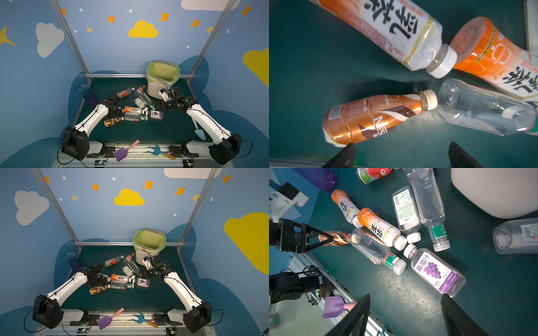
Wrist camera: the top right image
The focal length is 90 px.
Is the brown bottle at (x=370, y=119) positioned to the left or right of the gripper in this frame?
left
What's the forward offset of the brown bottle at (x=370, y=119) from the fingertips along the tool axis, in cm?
around 3.5 centimetres
